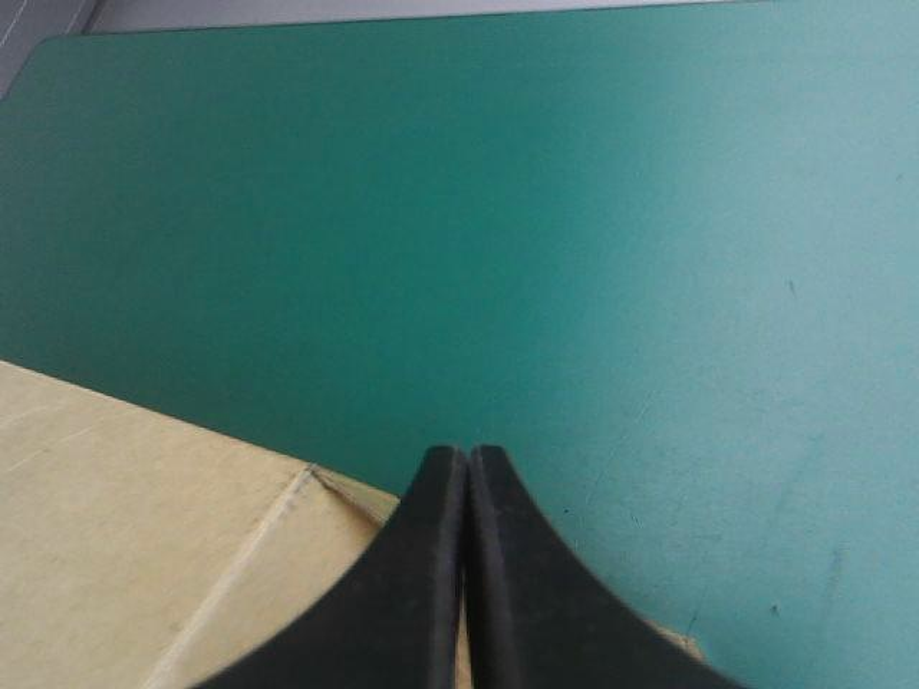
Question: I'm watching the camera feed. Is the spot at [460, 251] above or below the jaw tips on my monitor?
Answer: above

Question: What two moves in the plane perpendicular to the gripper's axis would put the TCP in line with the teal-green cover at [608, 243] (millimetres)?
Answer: right 94 millimetres; down 47 millimetres

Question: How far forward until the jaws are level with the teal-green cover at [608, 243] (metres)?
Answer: approximately 0.337 metres

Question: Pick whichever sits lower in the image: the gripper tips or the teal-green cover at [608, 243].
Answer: the gripper tips

